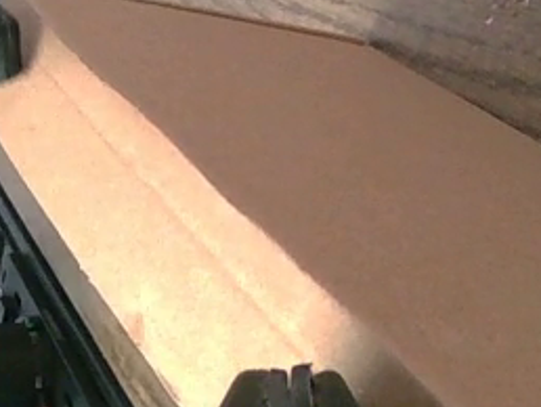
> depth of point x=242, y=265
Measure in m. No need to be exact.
Somewhere near 0.12 m.
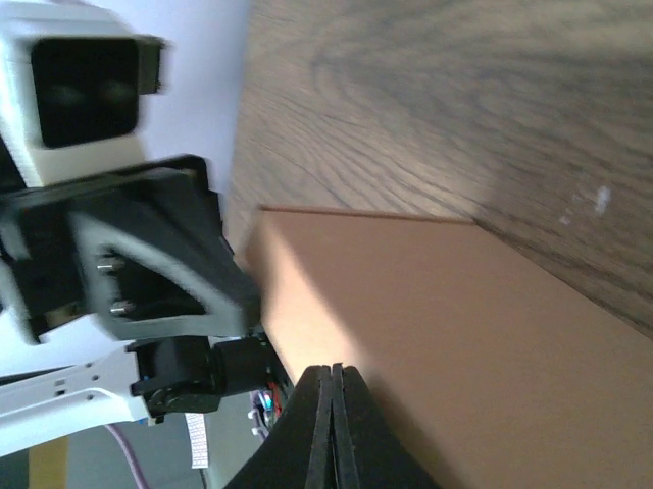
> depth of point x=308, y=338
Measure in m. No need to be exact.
Somewhere near 0.12 m.
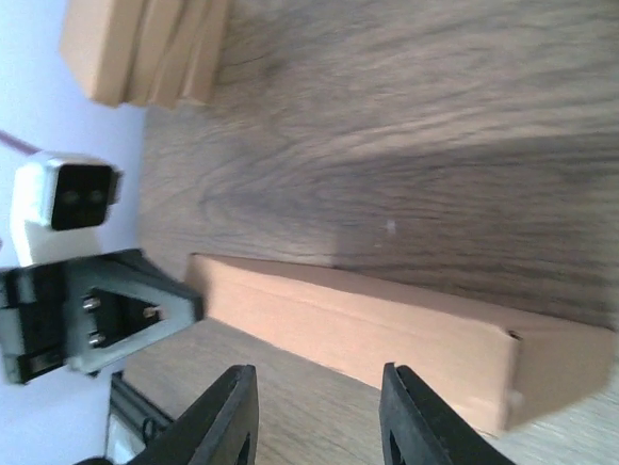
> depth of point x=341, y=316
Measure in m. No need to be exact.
Somewhere near 0.17 m.
